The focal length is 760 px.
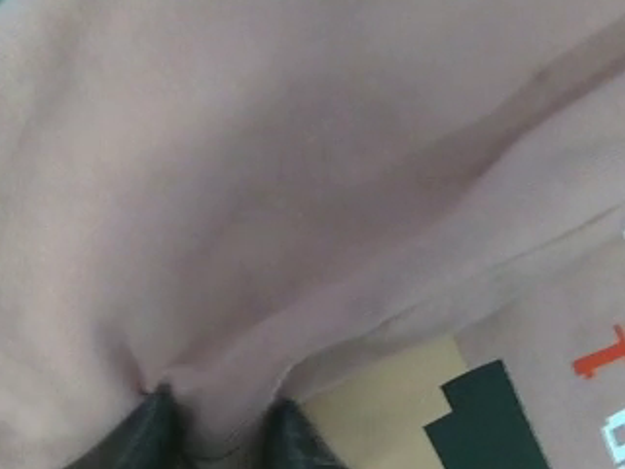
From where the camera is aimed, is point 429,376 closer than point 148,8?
No

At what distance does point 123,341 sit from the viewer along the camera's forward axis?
0.138 meters

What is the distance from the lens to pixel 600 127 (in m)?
0.147

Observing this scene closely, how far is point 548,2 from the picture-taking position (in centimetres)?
14.5

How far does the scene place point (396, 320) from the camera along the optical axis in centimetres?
14.7

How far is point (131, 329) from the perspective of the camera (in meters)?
0.138

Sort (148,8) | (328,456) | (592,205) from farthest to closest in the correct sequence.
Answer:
(592,205), (148,8), (328,456)

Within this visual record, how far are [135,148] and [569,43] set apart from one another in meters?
0.082

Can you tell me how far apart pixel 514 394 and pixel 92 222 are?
93mm

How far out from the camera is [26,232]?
0.432 ft

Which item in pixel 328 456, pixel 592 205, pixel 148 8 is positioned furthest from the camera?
pixel 592 205

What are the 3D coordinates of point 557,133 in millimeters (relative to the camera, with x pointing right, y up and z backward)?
(45, 18, -146)

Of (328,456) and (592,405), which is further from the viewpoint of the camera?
(592,405)

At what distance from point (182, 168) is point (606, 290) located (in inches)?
3.54

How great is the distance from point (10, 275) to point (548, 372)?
0.109 m

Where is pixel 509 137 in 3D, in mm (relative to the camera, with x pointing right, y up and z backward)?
(36, 18, -148)

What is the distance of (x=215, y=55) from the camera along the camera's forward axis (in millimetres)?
132

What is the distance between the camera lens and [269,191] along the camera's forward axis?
141mm

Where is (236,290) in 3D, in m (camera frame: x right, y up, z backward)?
(-0.014, -0.011, -0.143)

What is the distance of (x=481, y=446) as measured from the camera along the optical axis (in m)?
0.162

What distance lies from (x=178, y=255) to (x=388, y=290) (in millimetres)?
39

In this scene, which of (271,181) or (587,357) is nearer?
(271,181)

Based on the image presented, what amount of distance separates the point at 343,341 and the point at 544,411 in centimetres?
5.0
